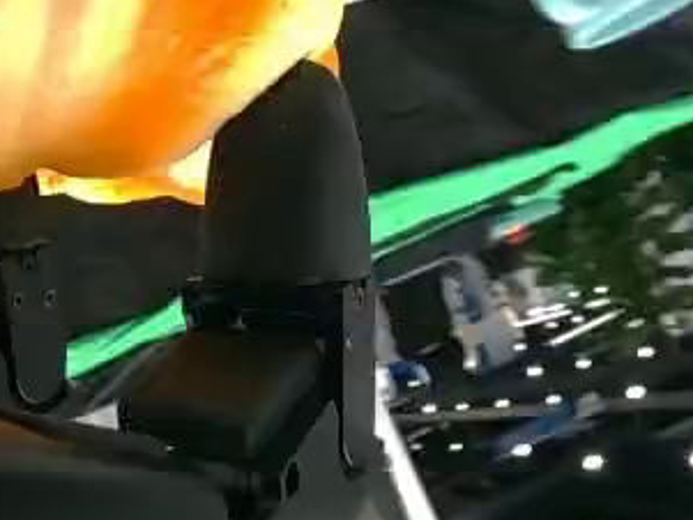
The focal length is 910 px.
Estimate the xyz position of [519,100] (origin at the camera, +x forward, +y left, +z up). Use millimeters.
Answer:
(949, -174, 164)

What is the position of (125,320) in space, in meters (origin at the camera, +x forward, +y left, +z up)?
(0.812, 0.203, -0.056)

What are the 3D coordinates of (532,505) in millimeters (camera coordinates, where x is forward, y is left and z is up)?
(5733, -1136, -1518)

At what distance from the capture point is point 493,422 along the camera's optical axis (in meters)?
5.809

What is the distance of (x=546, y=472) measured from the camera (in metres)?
5.729

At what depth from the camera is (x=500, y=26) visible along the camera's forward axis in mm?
953

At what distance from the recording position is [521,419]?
5786mm

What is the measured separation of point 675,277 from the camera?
465.5cm

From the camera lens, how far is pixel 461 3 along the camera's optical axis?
0.939 m

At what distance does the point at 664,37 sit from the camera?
100.3 centimetres

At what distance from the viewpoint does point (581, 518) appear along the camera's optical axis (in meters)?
5.627

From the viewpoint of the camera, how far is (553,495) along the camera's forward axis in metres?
5.698

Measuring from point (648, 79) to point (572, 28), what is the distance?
0.598 meters
